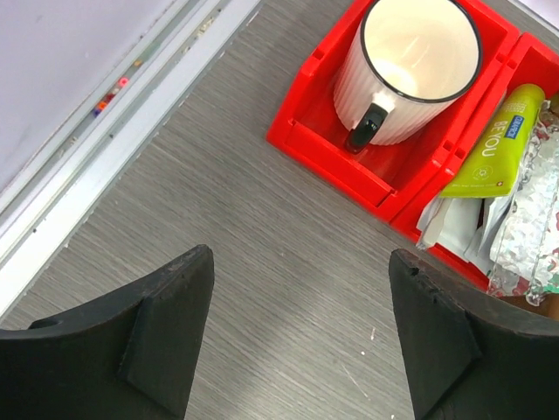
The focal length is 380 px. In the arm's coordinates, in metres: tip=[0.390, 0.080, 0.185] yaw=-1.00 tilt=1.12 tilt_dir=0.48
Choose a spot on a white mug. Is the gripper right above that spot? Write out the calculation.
White mug: pixel (413, 61)
Going straight down, the gripper lands at: (267, 282)
Offset right in the picture ≈ 0.106 m
Offset up in the picture ≈ 0.169 m
Picture right, in the arm's axes = (cos(yaw), sin(yaw)) = (cos(-1.00), sin(-1.00)) = (0.540, -0.841)
Picture up, in the arm's axes = (-sin(yaw), cos(yaw)) = (0.841, 0.540)
Move = offset right × picture right + offset up × picture up = 0.106 × (0.540, -0.841) + 0.169 × (0.841, 0.540) = (0.199, 0.002) m
Goal = tip + move = (0.390, 0.080) + (0.199, 0.002) = (0.589, 0.082) m
Length of the move = √(0.199² + 0.002²) = 0.199 m
Lined up (within 0.02 m)? 0.199 ≥ 0.02, so no
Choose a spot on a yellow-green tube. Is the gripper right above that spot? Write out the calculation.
Yellow-green tube: pixel (485, 178)
Going straight down, the gripper lands at: (267, 282)
Offset right in the picture ≈ 0.137 m
Offset up in the picture ≈ 0.063 m
Picture right, in the arm's axes = (cos(yaw), sin(yaw)) = (cos(-1.00), sin(-1.00)) = (0.540, -0.841)
Picture up, in the arm's axes = (-sin(yaw), cos(yaw)) = (0.841, 0.540)
Move = offset right × picture right + offset up × picture up = 0.137 × (0.540, -0.841) + 0.063 × (0.841, 0.540) = (0.127, -0.081) m
Goal = tip + move = (0.390, 0.080) + (0.127, -0.081) = (0.517, -0.001) m
Length of the move = √(0.127² + (-0.081)²) = 0.151 m
Lined up (within 0.02 m)? 0.151 ≥ 0.02, so no
